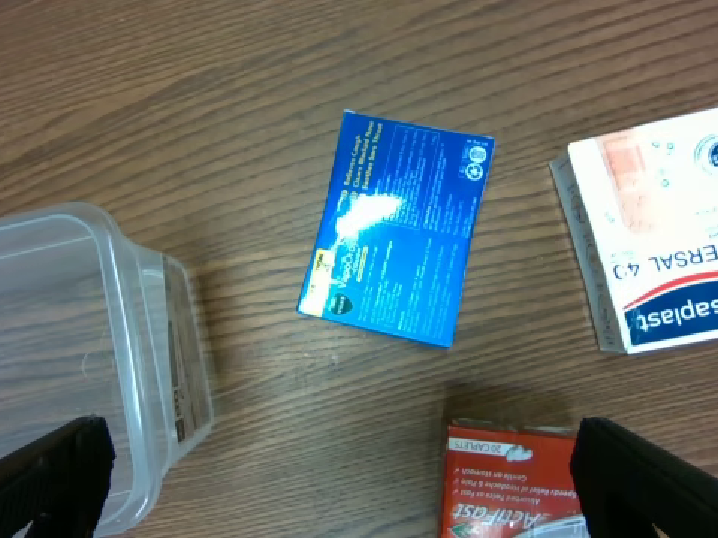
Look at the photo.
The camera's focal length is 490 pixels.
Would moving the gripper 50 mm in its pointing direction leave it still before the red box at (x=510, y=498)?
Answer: yes
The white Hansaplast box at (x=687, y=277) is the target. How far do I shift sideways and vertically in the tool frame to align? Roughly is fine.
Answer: It's 165 mm right and 27 mm down.
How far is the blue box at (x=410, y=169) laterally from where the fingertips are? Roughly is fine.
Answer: For the blue box at (x=410, y=169): 38 mm right.
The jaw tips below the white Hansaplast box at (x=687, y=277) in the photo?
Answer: Yes.
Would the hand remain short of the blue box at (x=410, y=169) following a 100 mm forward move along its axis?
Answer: yes
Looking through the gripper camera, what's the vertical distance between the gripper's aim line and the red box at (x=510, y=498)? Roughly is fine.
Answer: A correction of 125 mm down.
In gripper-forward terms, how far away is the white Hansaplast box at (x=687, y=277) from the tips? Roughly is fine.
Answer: Estimated 134 mm.
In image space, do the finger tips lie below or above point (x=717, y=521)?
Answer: The finger tips appear above point (x=717, y=521) in the shot.
